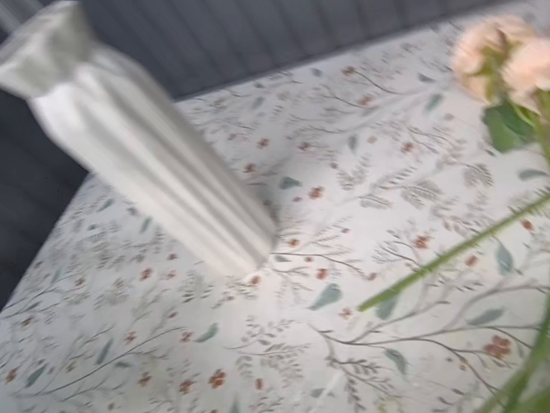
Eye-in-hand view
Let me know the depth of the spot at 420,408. Close to 24.7 centimeters.
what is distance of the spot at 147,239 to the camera Depth: 56.1 centimeters.
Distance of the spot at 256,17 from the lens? Around 64.1 centimeters.
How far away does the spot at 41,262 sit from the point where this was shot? It's about 68.6 centimeters away.
